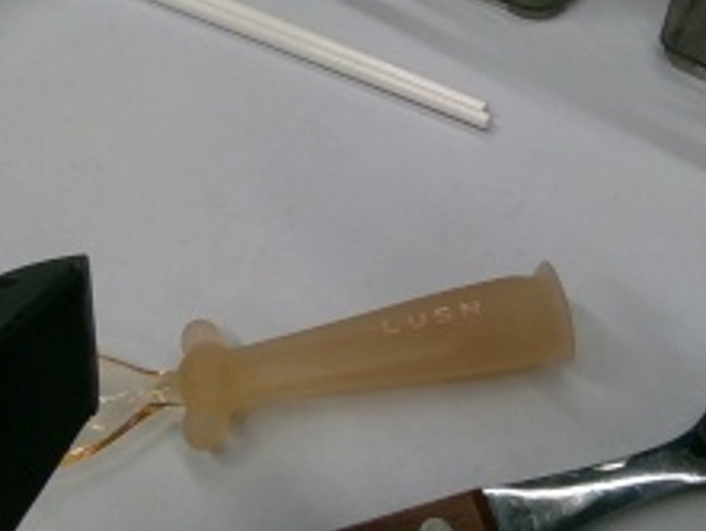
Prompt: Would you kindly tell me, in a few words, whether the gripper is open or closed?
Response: Can't tell from this view

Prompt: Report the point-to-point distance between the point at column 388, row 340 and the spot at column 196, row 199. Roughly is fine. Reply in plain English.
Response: My estimate is 3in.

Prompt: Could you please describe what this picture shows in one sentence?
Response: A translucent tan handle with pale lettering lies on a light surface, with thin white sticks above it, a metal utensil with a brown handle at the lower right, and a dark shape at the left edge.

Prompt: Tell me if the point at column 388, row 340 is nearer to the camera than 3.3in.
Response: No.

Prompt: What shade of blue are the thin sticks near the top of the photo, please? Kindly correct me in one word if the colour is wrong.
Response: White

